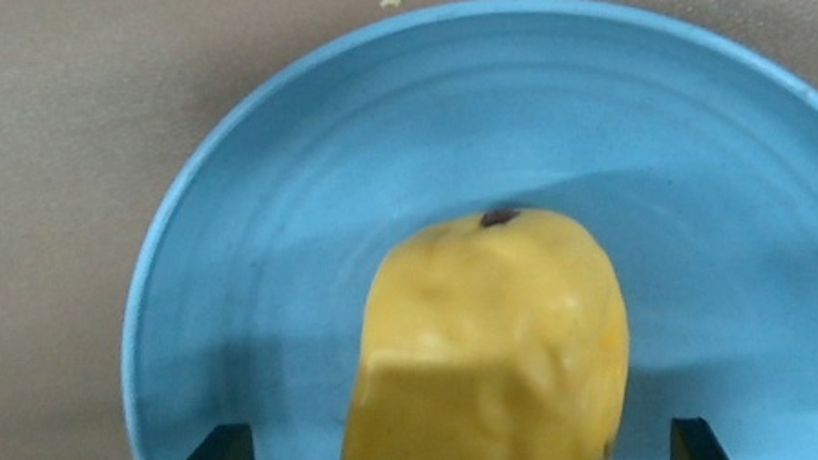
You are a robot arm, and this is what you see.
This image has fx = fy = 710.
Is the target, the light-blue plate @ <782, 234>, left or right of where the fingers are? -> Easy: right.
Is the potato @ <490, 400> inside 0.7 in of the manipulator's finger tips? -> no
